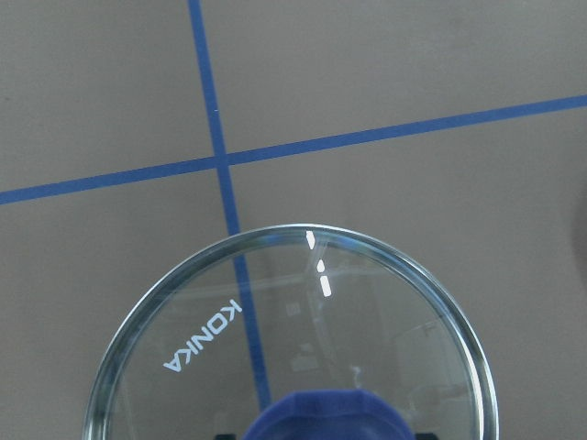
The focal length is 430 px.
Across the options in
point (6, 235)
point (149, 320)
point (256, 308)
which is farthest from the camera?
point (6, 235)

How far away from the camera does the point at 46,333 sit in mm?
331

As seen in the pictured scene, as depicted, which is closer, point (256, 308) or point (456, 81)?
point (256, 308)

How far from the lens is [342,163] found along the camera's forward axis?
0.352 meters

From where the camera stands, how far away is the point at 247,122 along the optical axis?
1.160 ft

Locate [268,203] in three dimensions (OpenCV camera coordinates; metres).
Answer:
(-0.021, -0.015, 0.347)

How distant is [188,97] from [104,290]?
0.170m

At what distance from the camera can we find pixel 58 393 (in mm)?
326

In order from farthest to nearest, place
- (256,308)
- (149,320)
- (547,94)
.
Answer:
1. (547,94)
2. (256,308)
3. (149,320)

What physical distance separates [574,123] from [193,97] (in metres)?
0.323

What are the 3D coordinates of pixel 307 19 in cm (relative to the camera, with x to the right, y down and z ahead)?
(1.2, -17.3, 36.5)

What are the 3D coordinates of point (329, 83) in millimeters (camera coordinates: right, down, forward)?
(31, -116, 359)

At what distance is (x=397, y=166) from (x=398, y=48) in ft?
0.339

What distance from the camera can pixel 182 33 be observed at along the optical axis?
0.360 m

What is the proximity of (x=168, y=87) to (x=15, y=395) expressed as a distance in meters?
0.271

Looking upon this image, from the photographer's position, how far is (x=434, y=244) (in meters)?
0.346

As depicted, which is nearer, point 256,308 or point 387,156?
point 256,308

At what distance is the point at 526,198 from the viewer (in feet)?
1.156

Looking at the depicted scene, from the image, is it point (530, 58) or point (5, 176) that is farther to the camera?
point (530, 58)

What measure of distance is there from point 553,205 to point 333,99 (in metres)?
0.203

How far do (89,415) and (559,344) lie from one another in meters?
0.340

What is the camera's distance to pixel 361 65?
361 mm

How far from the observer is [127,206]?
34.4 cm
